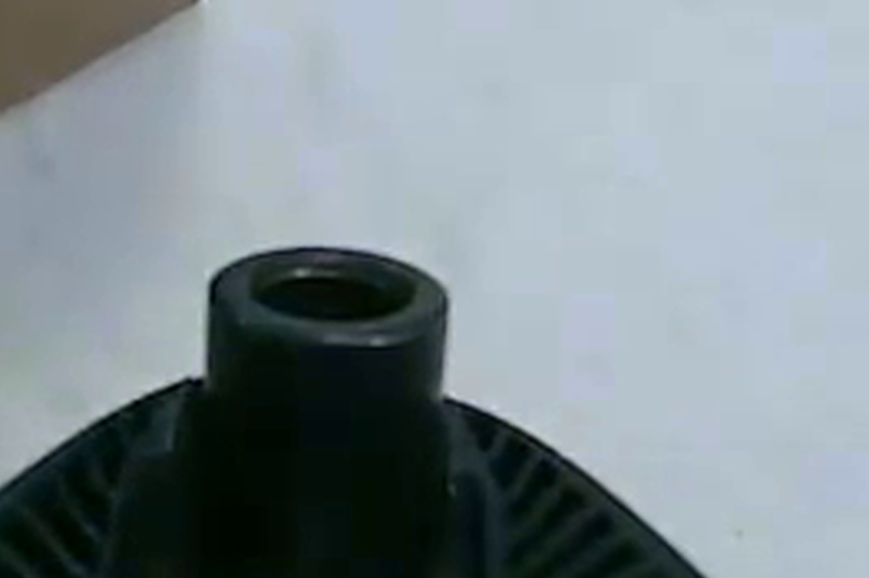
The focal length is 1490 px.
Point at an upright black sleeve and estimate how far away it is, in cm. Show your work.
Location: (325, 355)
Endpoints: (199, 495), (451, 495)
Size in pixels = 451 - 199 = 252 px
Physical size: about 2.1 cm
Distance = focal length * physical size / size in pixels = 1490 * 2.1 / 252 = 12.4 cm
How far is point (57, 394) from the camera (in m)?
0.182
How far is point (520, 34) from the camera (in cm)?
21.4
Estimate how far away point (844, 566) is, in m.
0.189
